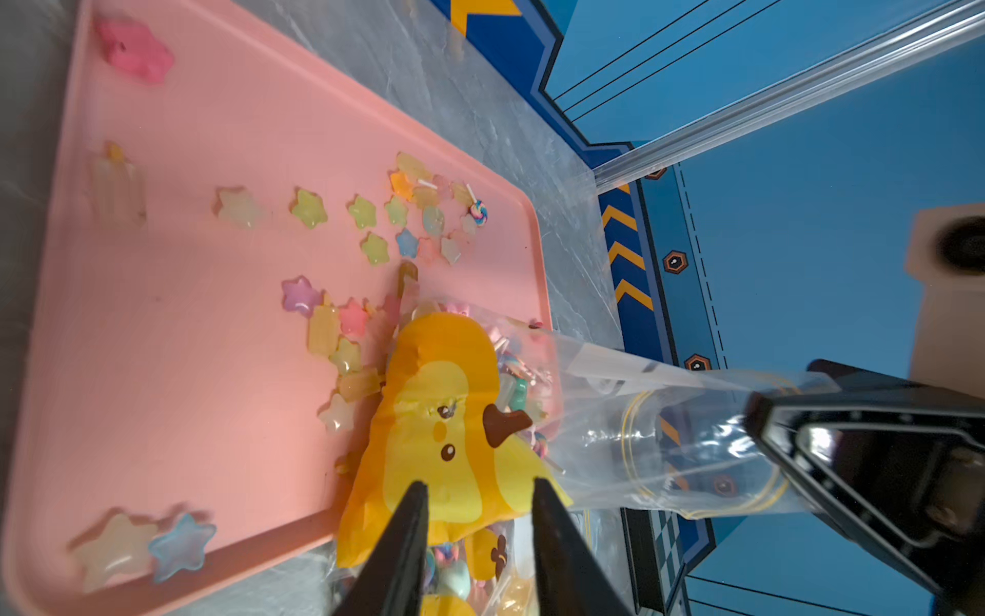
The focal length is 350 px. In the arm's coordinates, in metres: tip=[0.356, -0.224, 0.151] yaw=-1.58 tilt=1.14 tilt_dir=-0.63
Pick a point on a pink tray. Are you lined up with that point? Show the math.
Pink tray: at (176, 388)
Going straight down, the gripper lands at: (273, 474)
Gap right in the picture ≈ -0.046 m
Gap up in the picture ≈ 0.034 m
Picture right, in the arm's axes = (cos(yaw), sin(yaw)) = (cos(-1.58), sin(-1.58)) = (-0.009, -1.000)
Picture up, in the arm's axes = (-sin(yaw), cos(yaw)) = (1.000, -0.009)
Move = gap right * picture right + gap up * picture up = -0.046 * (-0.009, -1.000) + 0.034 * (1.000, -0.009) = (0.034, 0.046) m
Goal = tip + move = (0.356, -0.224) + (0.034, 0.046) = (0.390, -0.178) m
Distance to move = sqrt(0.034^2 + 0.046^2) = 0.057 m
Lined up (within 0.02 m)? 0.057 >= 0.02, so no
